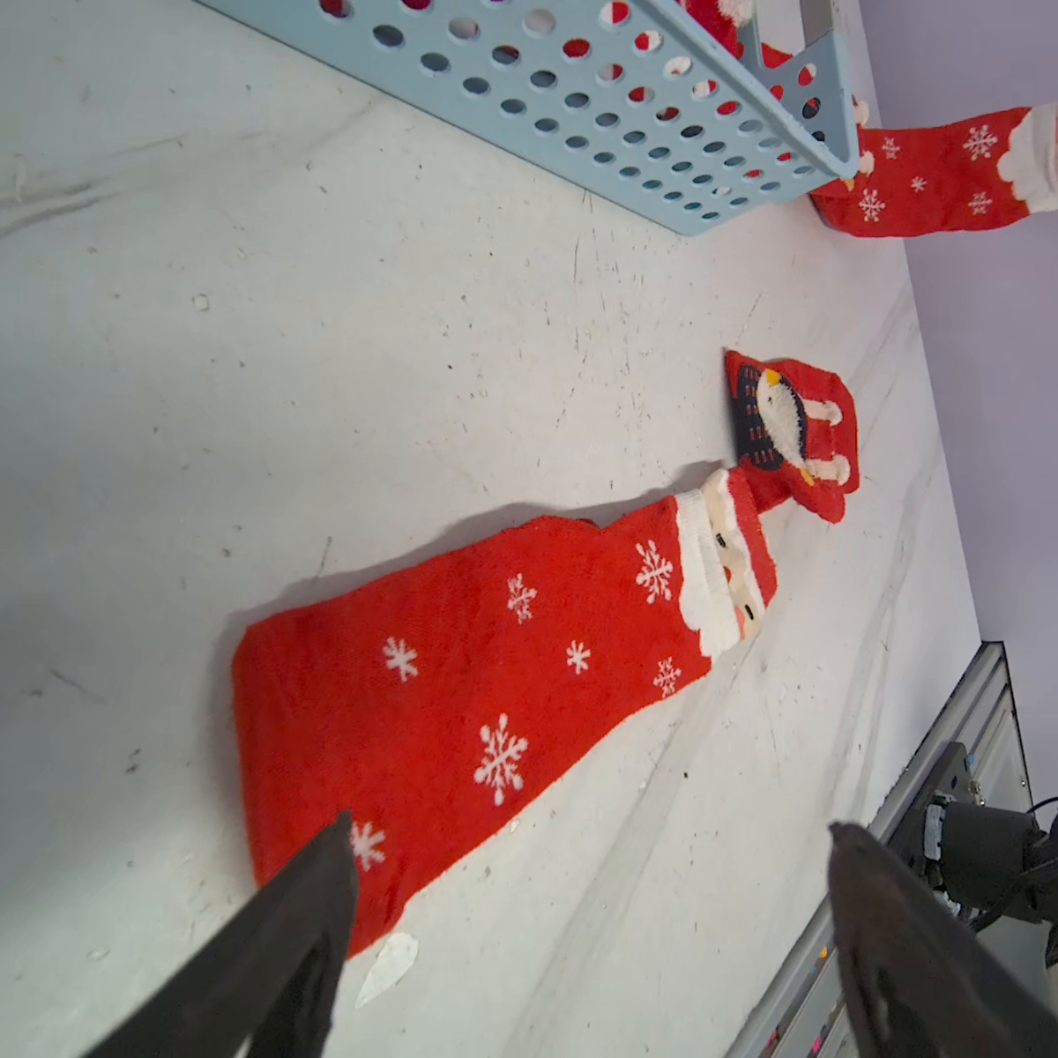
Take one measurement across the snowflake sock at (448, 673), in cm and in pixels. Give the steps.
True span ≈ 17.7 cm
Opposite edges: (249, 835), (663, 500)
Span in the image = √((663 − 249)² + (835 − 500)²) = 533 px
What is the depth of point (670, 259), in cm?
29.6
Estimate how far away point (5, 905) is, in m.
0.113
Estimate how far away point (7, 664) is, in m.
0.117
